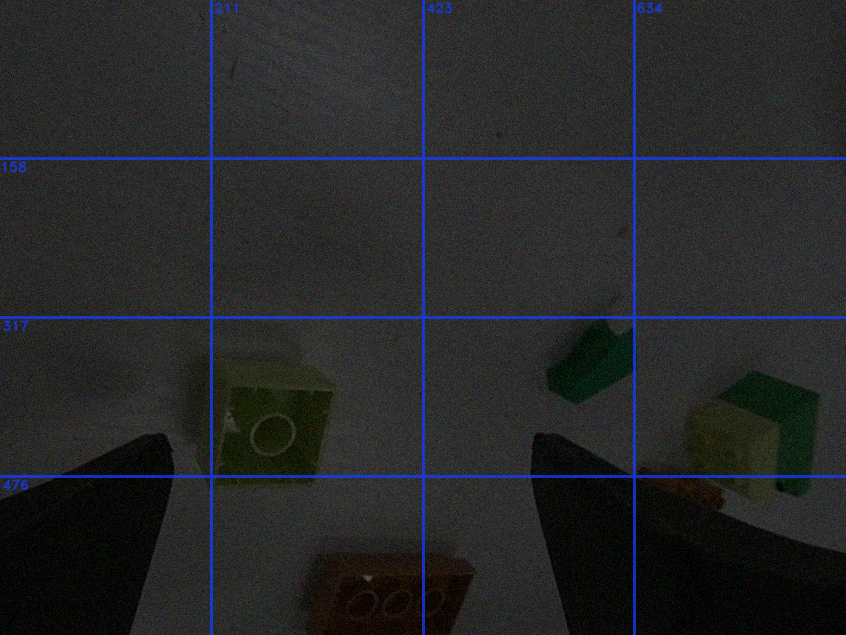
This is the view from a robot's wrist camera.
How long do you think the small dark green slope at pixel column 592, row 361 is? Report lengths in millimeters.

Approximately 37 mm

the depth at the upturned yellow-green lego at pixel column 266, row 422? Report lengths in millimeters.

Approximately 171 mm

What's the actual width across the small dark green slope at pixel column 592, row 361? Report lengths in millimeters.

Approximately 21 mm

